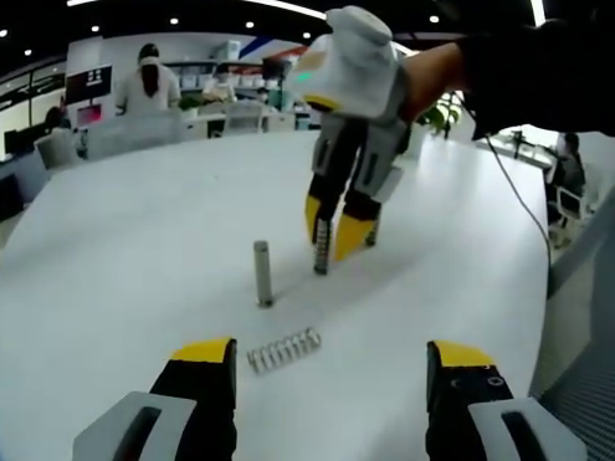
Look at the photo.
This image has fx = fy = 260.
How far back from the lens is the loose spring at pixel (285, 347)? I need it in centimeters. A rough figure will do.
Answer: 18 cm
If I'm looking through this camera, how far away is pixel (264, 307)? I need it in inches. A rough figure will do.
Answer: 9 in
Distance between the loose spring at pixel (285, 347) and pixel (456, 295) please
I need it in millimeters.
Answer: 174 mm
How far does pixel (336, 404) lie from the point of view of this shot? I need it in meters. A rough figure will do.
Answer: 0.14 m
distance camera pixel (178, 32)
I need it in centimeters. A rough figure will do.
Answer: 308 cm
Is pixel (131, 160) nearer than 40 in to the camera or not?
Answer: yes
